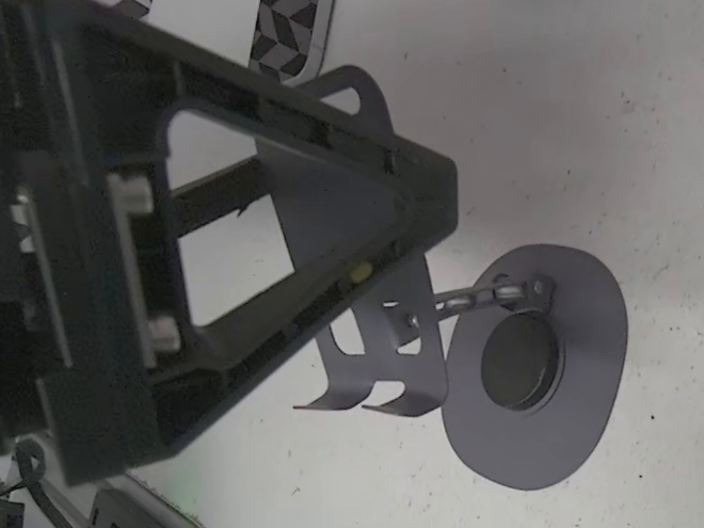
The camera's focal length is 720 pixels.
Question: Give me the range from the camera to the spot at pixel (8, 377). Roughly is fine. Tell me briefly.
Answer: 13 centimeters or so.

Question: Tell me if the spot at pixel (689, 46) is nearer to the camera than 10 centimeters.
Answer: nope

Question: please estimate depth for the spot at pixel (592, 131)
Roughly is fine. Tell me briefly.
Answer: 25 centimeters or so.

